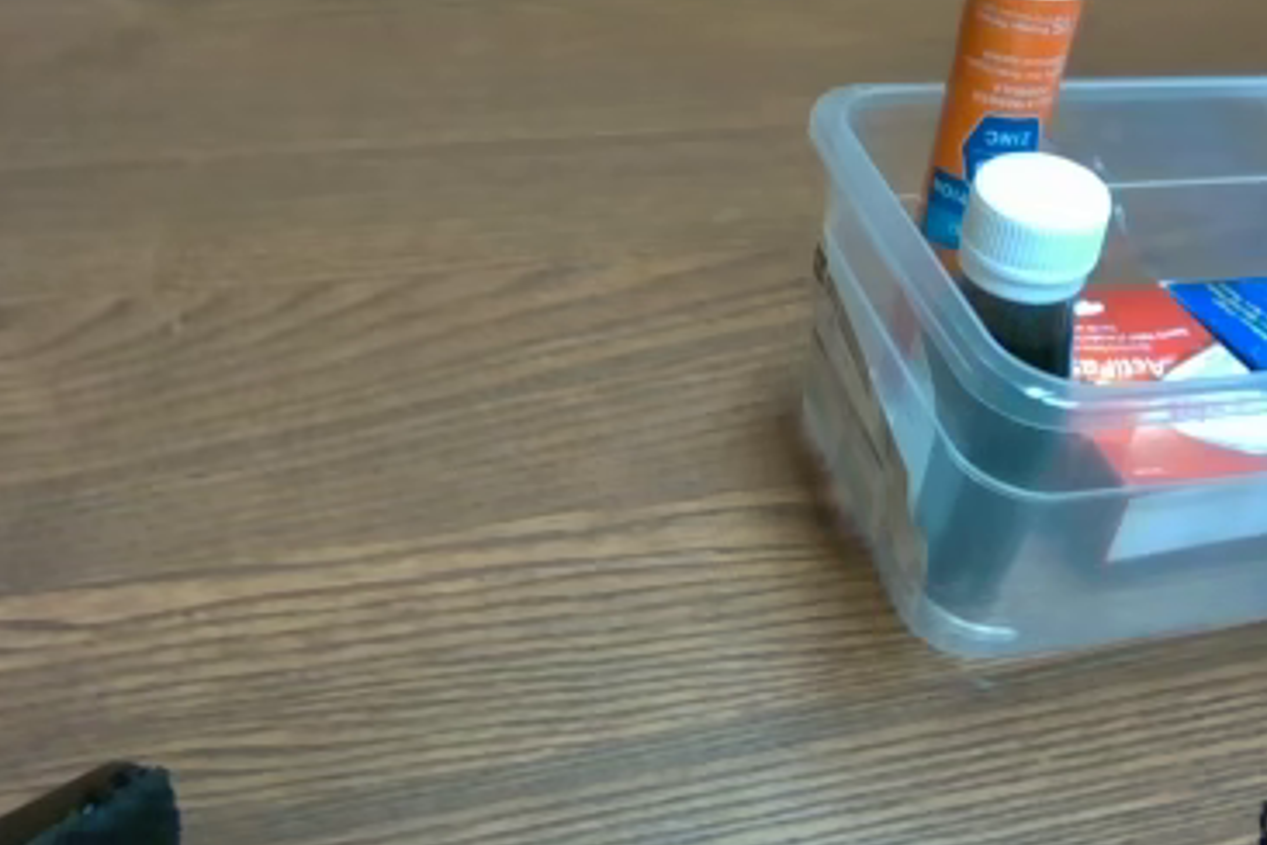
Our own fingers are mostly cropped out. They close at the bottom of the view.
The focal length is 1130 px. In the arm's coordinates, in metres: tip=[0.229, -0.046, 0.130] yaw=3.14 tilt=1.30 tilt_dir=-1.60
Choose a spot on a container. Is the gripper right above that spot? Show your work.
Container: at (988, 555)
Going straight down, the gripper lands: below the picture
Offset right in the picture ≈ 0.076 m
Offset up in the picture ≈ 0.125 m
Picture right, in the arm's axes = (cos(yaw), sin(yaw)) = (cos(3.14), sin(3.14)) = (-1.000, 0.002)
Picture up, in the arm's axes = (-sin(yaw), cos(yaw)) = (-0.002, -1.000)
Move = offset right · picture right + offset up · picture up = 0.076 · (-1.000, 0.002) + 0.125 · (-0.002, -1.000) = (-0.076, -0.125) m
Goal = tip + move = (0.229, -0.046) + (-0.076, -0.125) = (0.153, -0.171) m
Distance to move = √((-0.076)² + (-0.125)²) = 0.146 m
Lined up (within 0.02 m)? 0.146 ≥ 0.02, so no
